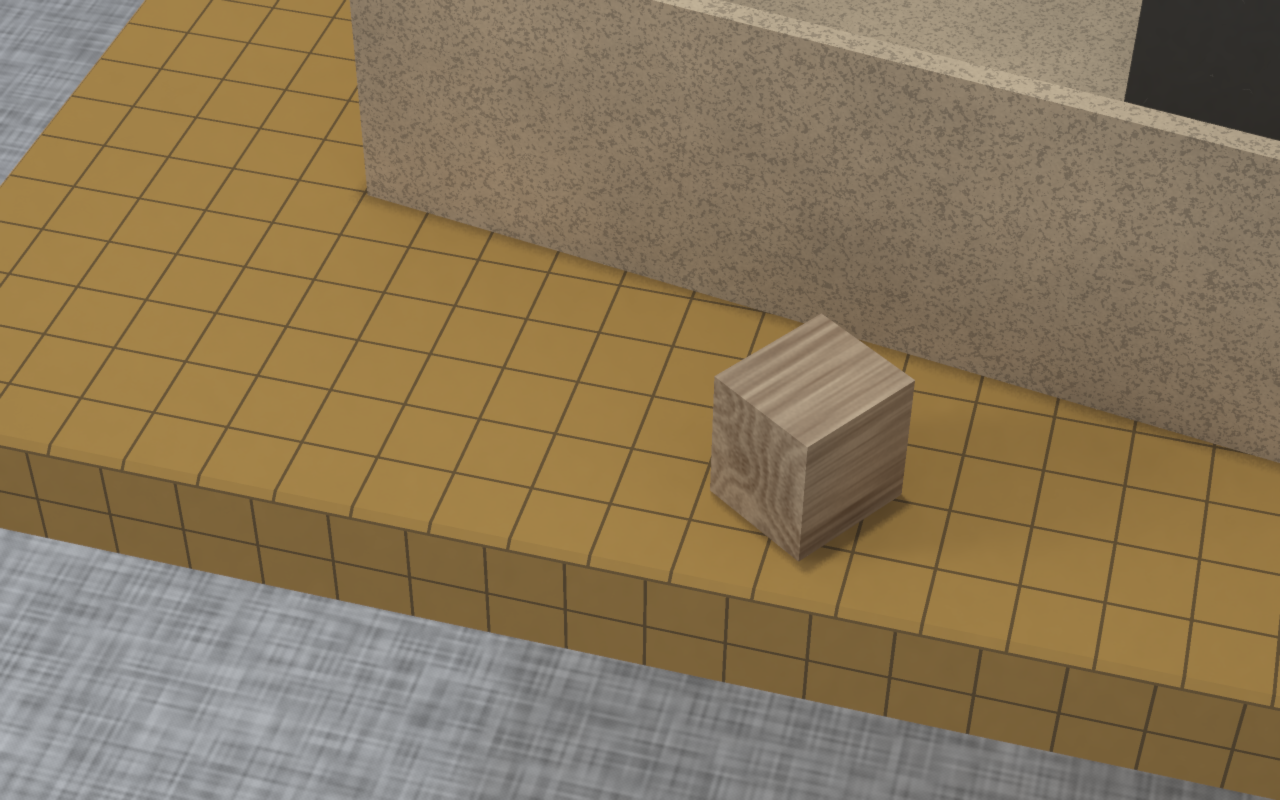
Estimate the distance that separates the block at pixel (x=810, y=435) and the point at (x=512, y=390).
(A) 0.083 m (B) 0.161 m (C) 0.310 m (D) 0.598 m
A
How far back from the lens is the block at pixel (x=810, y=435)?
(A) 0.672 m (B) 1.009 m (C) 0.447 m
C
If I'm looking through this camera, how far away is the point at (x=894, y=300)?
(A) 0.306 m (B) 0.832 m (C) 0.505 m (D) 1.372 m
C
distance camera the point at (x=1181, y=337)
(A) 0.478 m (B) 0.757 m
A
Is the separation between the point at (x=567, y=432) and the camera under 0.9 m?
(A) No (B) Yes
B
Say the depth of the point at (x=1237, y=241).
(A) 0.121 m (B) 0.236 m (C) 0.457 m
C
